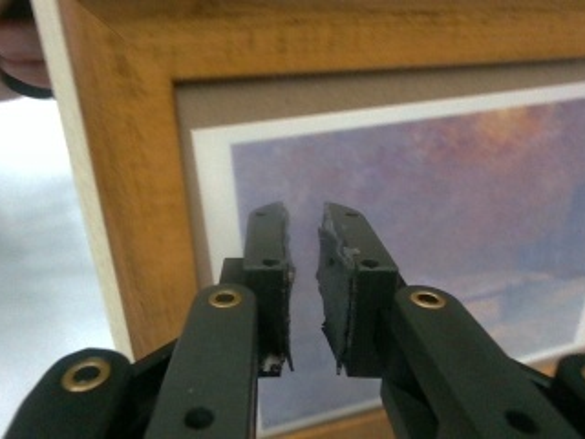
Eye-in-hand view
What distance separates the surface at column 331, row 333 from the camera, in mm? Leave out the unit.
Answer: 92
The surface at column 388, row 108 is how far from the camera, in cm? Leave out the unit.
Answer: 12.7
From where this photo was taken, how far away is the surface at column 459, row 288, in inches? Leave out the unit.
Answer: 6.4
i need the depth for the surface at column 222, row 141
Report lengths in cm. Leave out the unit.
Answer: 9.2
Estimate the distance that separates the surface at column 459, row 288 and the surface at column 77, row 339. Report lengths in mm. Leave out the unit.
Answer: 200
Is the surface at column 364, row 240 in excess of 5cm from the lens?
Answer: Yep
